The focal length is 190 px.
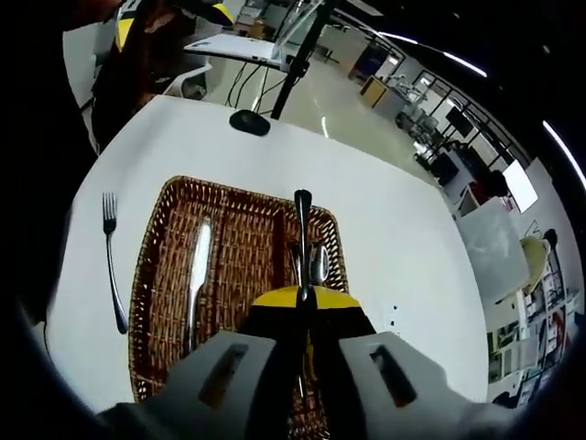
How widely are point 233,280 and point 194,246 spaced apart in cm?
6.9

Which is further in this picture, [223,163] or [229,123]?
[229,123]

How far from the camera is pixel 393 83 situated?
429.8cm

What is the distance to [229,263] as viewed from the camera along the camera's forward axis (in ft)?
0.765

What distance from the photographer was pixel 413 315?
302 millimetres

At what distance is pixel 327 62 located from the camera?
5.090m

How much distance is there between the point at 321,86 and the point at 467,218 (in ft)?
13.537

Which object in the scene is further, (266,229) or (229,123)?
(229,123)

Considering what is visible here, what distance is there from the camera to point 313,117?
2543 millimetres

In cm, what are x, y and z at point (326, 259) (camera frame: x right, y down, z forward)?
(3.4, 8.0, 27.2)

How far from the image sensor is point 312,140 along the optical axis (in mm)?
506

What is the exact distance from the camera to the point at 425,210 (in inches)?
22.96

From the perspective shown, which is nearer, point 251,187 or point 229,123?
point 251,187

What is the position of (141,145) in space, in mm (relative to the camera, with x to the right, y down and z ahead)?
(-319, -117, 268)

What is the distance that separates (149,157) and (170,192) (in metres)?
0.134

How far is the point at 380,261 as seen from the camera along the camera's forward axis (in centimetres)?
35.3

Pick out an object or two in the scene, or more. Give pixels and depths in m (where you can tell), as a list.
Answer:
- fork (111, 263)
- computer mouse (249, 122): 0.405 m
- knife (196, 268): 0.209 m
- spoon (301, 240)

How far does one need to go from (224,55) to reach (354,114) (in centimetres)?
362.8
